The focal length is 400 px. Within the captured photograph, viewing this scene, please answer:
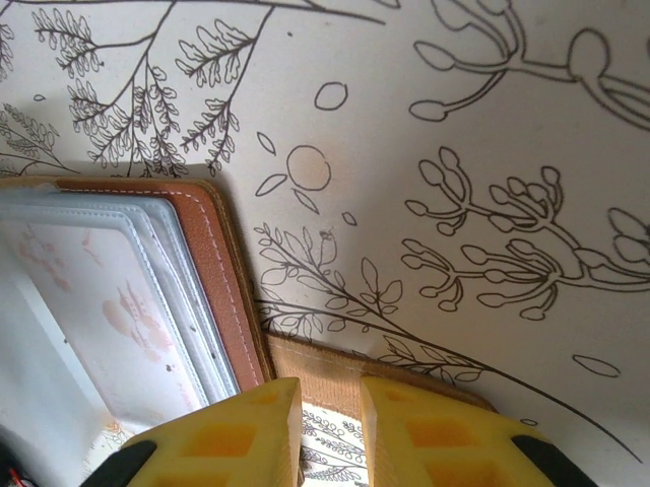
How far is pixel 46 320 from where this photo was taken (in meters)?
0.148

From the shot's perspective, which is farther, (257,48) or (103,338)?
(103,338)

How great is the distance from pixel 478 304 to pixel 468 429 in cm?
2.1

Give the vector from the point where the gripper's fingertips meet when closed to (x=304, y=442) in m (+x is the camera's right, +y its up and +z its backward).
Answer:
(-0.008, -0.026, -0.027)

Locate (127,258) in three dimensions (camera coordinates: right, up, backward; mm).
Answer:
(-50, -4, -99)

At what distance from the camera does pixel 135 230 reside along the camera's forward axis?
0.092 meters

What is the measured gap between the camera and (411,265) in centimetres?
7.2

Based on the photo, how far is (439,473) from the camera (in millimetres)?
58

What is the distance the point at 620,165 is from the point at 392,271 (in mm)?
38

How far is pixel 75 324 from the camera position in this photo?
13.6 centimetres

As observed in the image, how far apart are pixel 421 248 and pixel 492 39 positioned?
1.31 inches

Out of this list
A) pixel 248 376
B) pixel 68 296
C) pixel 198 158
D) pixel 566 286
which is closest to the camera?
pixel 566 286

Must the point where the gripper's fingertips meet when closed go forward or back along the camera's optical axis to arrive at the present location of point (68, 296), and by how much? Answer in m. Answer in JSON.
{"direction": "forward", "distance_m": 0.033}

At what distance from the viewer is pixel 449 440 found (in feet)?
0.234

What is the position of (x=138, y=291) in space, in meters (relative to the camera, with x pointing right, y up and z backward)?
(-0.050, -0.013, -0.104)

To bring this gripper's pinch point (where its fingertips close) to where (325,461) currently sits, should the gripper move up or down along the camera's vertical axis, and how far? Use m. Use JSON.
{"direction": "down", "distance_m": 0.031}

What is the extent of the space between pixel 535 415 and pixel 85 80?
0.387ft

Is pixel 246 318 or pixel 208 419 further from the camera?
pixel 246 318

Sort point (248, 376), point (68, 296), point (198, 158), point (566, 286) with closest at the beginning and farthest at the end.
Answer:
point (566, 286) < point (198, 158) < point (248, 376) < point (68, 296)

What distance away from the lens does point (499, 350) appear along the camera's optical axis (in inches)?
2.84

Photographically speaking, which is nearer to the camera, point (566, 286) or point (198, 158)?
point (566, 286)

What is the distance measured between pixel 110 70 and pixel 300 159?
48 mm

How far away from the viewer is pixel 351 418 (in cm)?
10.3

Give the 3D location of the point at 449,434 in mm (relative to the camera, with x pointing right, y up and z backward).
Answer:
(22, -35, -71)

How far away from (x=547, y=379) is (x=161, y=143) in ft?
0.296

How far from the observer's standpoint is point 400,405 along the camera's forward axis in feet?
0.244

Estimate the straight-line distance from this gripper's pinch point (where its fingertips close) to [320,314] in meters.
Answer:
0.020
